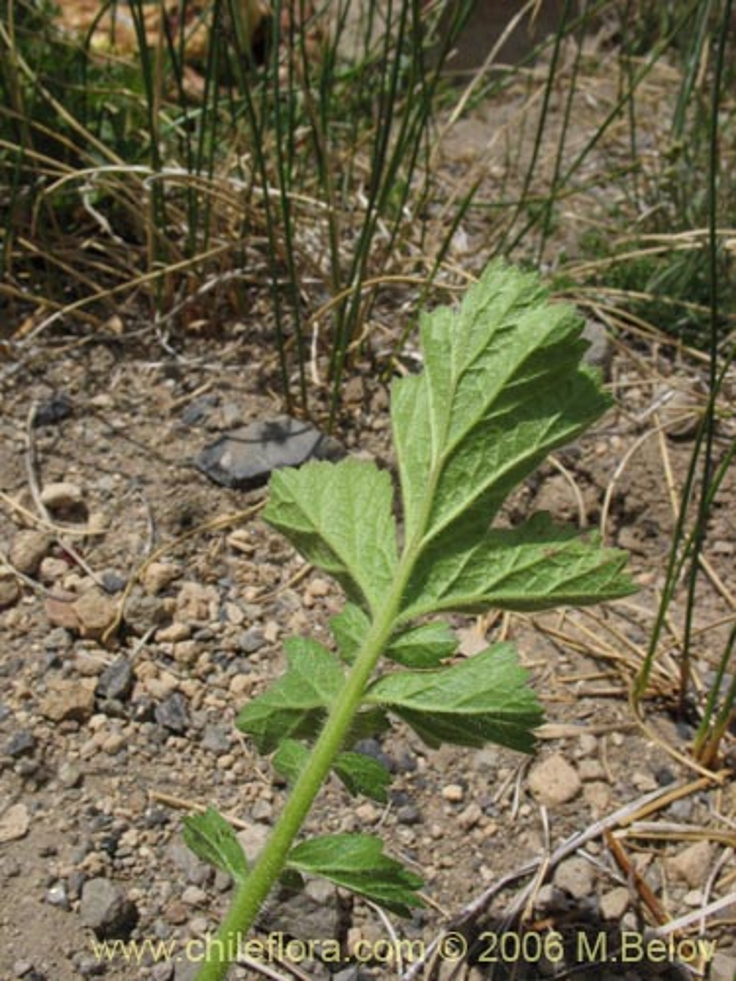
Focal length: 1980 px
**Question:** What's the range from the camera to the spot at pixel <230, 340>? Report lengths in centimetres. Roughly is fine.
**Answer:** around 67 cm

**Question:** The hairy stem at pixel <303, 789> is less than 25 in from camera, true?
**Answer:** yep

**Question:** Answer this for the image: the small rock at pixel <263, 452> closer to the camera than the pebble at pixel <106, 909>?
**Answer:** nope

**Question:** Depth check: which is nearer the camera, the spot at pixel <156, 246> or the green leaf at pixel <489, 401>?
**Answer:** the green leaf at pixel <489, 401>

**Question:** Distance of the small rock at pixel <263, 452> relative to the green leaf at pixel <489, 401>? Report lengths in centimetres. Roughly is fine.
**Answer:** around 17 cm

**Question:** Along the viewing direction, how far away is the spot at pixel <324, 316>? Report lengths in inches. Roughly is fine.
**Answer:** around 26 in

